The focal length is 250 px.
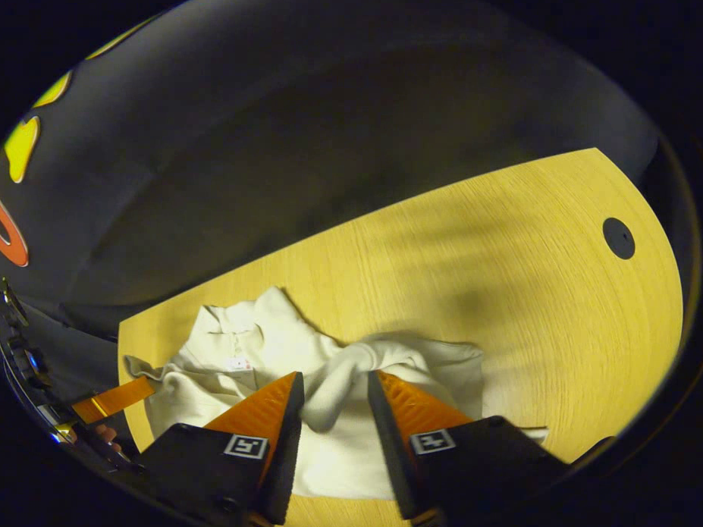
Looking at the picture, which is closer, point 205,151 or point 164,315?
point 205,151

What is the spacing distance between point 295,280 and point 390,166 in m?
0.196

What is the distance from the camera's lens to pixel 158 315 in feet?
1.260

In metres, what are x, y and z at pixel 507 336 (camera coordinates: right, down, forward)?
(0.154, 0.078, 0.192)

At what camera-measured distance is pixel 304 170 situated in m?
0.216

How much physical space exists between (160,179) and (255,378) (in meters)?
0.274

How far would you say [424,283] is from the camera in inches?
9.88

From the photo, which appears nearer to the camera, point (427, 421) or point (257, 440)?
point (257, 440)

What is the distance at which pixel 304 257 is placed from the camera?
32.2cm

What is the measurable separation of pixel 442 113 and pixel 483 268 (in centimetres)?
18.5

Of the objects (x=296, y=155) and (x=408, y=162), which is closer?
(x=296, y=155)

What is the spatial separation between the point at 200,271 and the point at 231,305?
0.092m

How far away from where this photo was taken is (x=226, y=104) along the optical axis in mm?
129

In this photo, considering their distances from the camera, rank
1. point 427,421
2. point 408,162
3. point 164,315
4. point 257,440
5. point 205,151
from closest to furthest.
point 257,440
point 427,421
point 205,151
point 408,162
point 164,315

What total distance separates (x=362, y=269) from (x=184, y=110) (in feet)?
0.859

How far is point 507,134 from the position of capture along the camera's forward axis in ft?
0.691

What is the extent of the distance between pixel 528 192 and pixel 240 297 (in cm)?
44.5

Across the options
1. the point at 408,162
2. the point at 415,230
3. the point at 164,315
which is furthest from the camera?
the point at 164,315

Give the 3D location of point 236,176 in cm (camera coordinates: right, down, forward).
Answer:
(-10.8, -9.5, 19.9)

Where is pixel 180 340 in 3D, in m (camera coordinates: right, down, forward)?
(-0.300, 0.154, 0.330)

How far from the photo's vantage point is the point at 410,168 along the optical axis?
0.248 metres

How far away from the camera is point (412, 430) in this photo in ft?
0.238

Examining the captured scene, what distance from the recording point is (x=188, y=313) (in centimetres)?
35.2
